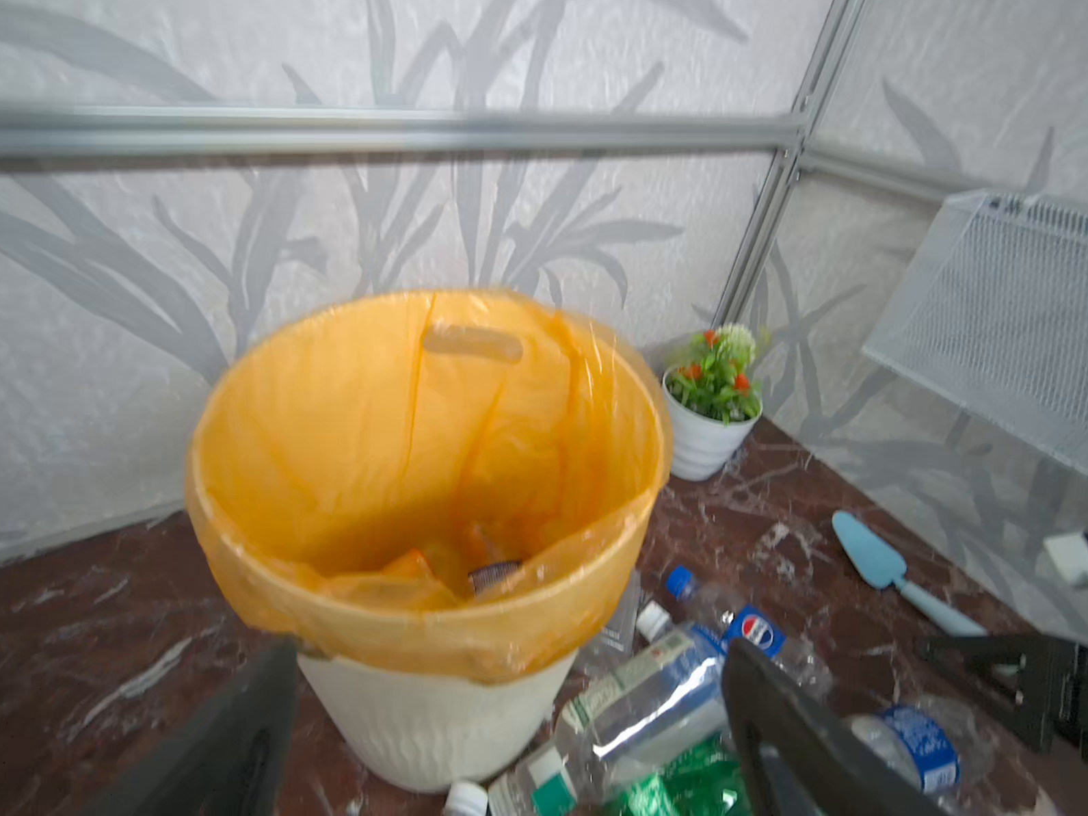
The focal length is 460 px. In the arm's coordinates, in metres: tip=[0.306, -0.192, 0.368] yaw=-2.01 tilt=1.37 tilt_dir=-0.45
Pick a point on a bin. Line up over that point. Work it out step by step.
Bin: at (423, 713)
Going straight down, the gripper lands: below the image
Gap right in the image ≈ -0.032 m
Gap up in the image ≈ 0.056 m
Image right, in the arm's axes = (cos(yaw), sin(yaw)) = (cos(-2.01), sin(-2.01)) = (-0.425, -0.905)
Image up, in the arm's axes = (-sin(yaw), cos(yaw)) = (0.905, -0.425)
Move = gap right * image right + gap up * image up = -0.032 * (-0.425, -0.905) + 0.056 * (0.905, -0.425) = (0.064, 0.005) m
Target = tip + move = (0.306, -0.192) + (0.064, 0.005) = (0.370, -0.187) m
Length of the move = sqrt(0.064^2 + 0.005^2) = 0.064 m
Lined up before the move (within 0.02 m)? 0.064 >= 0.02, so no
